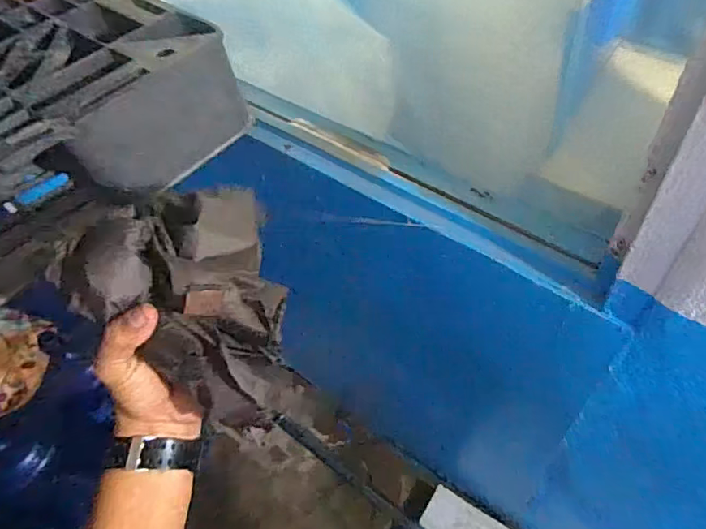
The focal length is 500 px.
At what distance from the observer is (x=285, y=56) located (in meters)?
1.229

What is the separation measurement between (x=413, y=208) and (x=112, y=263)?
358 millimetres

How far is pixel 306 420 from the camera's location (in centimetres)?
170.3

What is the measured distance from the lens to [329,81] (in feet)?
4.174

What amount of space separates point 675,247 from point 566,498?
0.783 meters

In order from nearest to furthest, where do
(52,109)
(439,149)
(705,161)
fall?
1. (705,161)
2. (52,109)
3. (439,149)

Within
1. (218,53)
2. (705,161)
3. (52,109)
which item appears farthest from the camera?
(218,53)

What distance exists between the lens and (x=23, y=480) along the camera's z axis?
4.923 feet

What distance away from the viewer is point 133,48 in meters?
0.542

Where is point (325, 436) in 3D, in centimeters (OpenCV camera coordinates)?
(-6.8, 54.2, 166.2)

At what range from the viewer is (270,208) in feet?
5.240

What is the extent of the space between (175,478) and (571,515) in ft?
3.073

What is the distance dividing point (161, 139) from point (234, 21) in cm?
75.5

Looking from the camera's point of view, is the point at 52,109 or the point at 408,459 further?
the point at 408,459

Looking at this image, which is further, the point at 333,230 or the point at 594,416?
the point at 333,230

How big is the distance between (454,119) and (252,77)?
2.071 feet

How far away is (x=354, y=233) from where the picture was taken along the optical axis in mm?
1530

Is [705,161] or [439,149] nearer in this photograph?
[705,161]

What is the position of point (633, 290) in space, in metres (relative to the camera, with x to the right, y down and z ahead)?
(0.278, 0.026, 0.453)

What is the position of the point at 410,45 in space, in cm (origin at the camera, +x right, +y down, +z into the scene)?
(18.6, -68.4, 149.0)

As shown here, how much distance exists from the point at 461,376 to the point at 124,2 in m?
1.174

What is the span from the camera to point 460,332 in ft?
4.514

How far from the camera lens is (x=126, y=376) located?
1.354 ft
